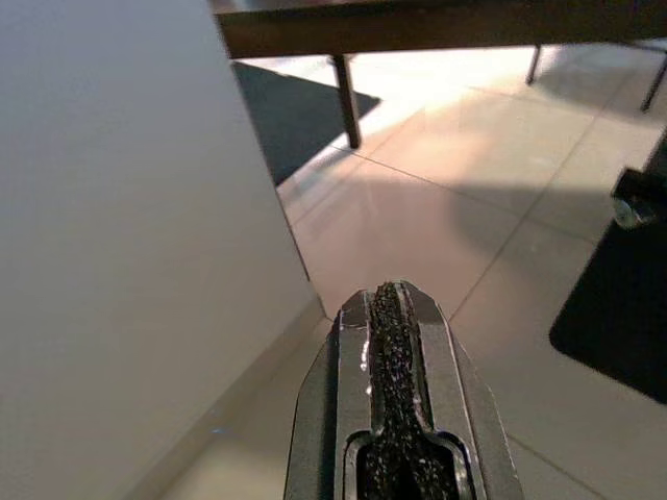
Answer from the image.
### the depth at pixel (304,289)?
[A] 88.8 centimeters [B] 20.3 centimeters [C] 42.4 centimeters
A

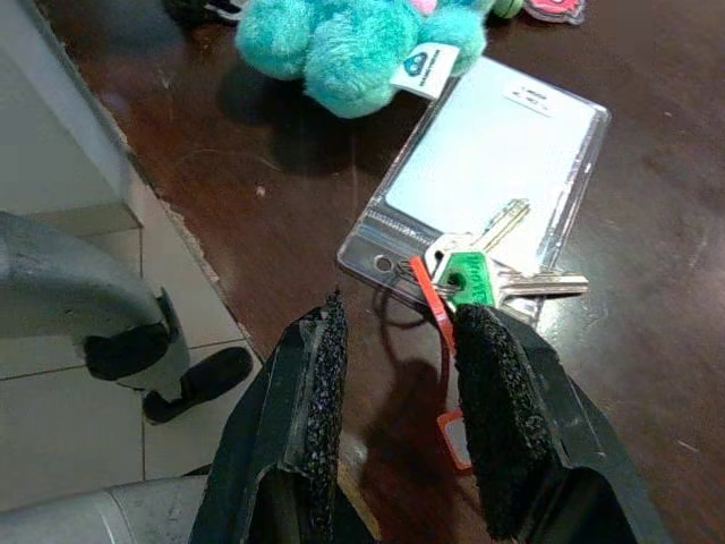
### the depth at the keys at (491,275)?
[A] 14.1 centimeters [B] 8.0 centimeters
A

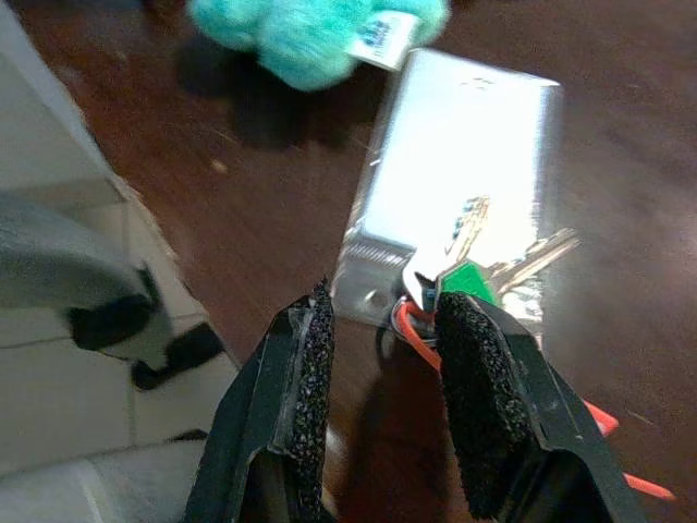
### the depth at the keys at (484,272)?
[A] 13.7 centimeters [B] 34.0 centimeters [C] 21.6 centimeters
A

